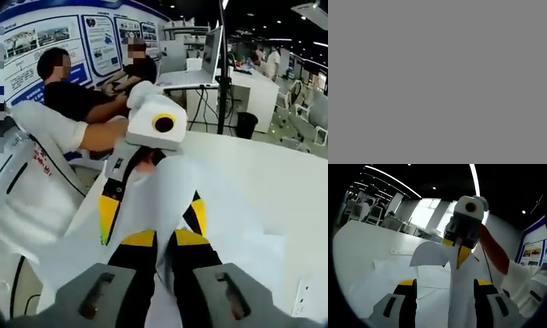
> how far away is the point at column 487, row 218 from the camera in this shot
Close to 2.19 metres.
> What distance is there between the point at column 434, row 219 and the point at column 397, row 200?
approx 3.72 metres
> Can you see whether the point at column 426, row 188 or the point at column 415, row 244 is farther from the camera?
The point at column 426, row 188 is the farther one.
> Estimate the camera's range to the point at column 434, row 219.
About 3.14 metres from the camera.
